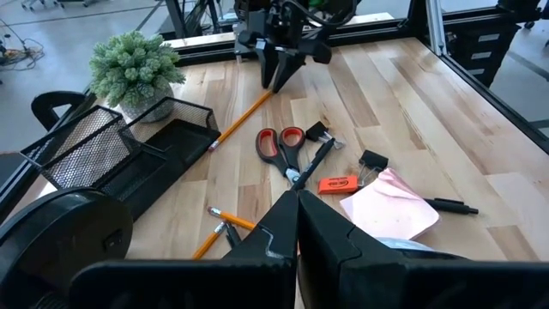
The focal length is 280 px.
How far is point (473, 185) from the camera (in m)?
0.33
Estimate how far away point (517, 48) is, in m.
2.32
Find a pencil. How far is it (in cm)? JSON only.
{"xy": [268, 94], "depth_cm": 52.0}
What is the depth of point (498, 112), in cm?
42.3
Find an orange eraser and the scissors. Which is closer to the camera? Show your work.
Orange eraser: at (340, 184), depth ≈ 34.0 cm
Scissors: at (285, 147), depth ≈ 40.4 cm
Depths: 34.0 < 40.4
Closer: orange eraser
